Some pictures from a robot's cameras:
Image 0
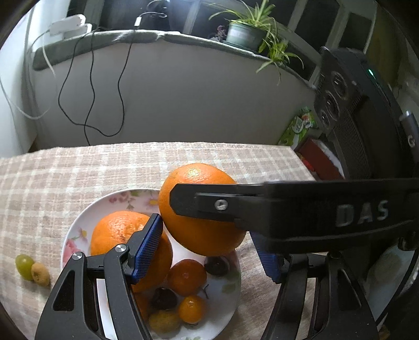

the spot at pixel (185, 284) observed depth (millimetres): 113
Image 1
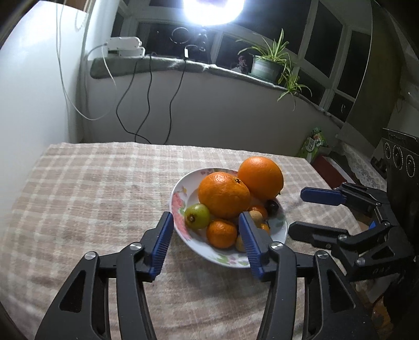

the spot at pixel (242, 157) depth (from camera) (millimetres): 399
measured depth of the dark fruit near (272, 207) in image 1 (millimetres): 225
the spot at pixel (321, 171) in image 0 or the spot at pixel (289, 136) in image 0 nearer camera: spot at pixel (321, 171) in image 0
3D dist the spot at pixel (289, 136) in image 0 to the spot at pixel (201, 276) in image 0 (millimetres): 861
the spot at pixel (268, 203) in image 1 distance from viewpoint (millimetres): 232
